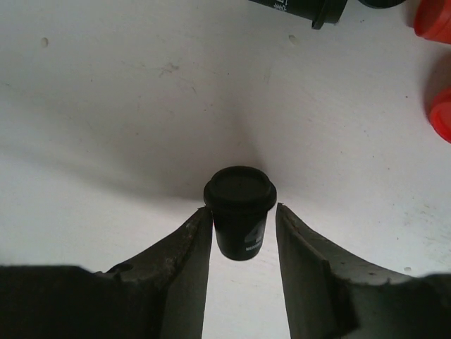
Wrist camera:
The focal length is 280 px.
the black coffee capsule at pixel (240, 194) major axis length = 4.7cm
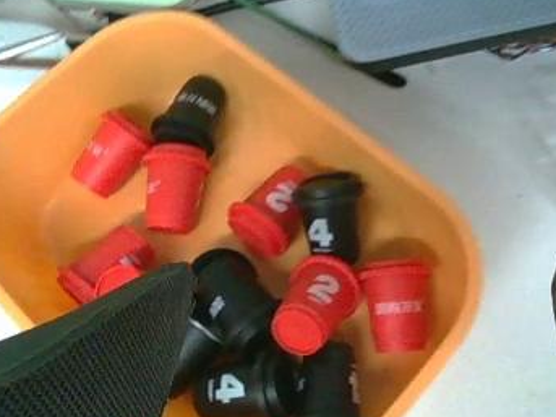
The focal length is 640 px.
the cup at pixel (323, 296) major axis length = 4.9cm
